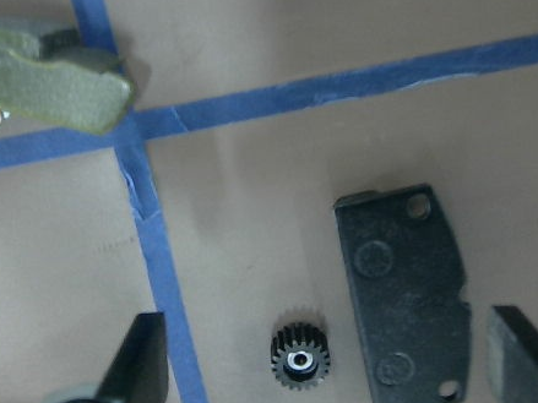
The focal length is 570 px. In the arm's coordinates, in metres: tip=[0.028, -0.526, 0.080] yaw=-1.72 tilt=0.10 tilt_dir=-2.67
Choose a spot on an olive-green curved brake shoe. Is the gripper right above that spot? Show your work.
Olive-green curved brake shoe: pixel (18, 76)
Spot straight below the gripper: (307, 257)
Gap right in the picture ≈ -0.085 m
Gap up in the picture ≈ 0.070 m
Picture right, in the arm's axes = (cos(yaw), sin(yaw)) = (cos(-1.72), sin(-1.72)) = (-0.149, -0.989)
Picture up, in the arm's axes = (-sin(yaw), cos(yaw)) = (0.989, -0.149)
Move = gap right · picture right + gap up · picture up = -0.085 · (-0.149, -0.989) + 0.070 · (0.989, -0.149) = (0.082, 0.074) m
New position = tip + move = (0.028, -0.526) + (0.082, 0.074) = (0.110, -0.452) m
Length of the move = √(0.082² + 0.074²) = 0.110 m
Lined up (within 0.02 m)? 0.110 ≥ 0.02, so no
